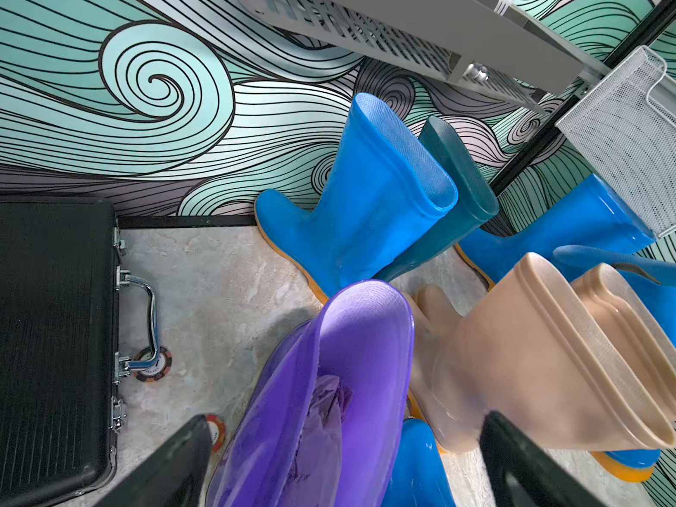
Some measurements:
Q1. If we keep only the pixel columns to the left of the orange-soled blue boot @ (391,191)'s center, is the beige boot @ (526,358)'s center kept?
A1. No.

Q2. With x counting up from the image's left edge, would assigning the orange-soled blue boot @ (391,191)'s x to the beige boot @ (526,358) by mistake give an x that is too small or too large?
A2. Too small.

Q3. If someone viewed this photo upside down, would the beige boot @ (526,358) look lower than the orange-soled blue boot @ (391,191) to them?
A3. No.

